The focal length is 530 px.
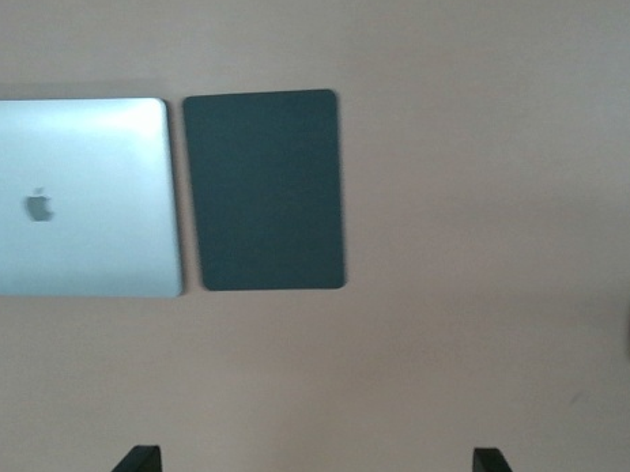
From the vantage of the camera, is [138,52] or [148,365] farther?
[148,365]

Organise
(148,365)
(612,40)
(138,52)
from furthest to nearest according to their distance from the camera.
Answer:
(148,365) → (138,52) → (612,40)

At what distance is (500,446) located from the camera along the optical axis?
0.593 metres

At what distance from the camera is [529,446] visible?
588mm

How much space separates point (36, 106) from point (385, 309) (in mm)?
424

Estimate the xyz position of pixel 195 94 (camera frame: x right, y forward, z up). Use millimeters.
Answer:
(-122, 561, 144)

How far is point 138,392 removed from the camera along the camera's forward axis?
634 mm

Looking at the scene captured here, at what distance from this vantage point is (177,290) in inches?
23.35

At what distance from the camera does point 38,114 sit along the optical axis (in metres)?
0.574

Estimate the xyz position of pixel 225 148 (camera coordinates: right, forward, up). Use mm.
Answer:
(-93, 566, 90)

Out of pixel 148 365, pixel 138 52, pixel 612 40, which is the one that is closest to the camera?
pixel 612 40

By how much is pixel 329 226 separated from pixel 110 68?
0.906 ft

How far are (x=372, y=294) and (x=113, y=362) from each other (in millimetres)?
318

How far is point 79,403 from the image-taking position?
0.647 m

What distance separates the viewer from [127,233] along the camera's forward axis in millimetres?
586

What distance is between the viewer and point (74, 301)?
62.1 cm

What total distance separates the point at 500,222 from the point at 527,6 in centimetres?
20.9

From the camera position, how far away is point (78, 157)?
576 millimetres

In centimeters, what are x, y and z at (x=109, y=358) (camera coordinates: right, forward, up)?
(-24.3, 63.0, -14.6)

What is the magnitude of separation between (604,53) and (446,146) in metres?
0.172

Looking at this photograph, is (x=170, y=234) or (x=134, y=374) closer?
(x=170, y=234)

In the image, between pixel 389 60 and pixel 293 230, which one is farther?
pixel 293 230

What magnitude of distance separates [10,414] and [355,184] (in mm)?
514
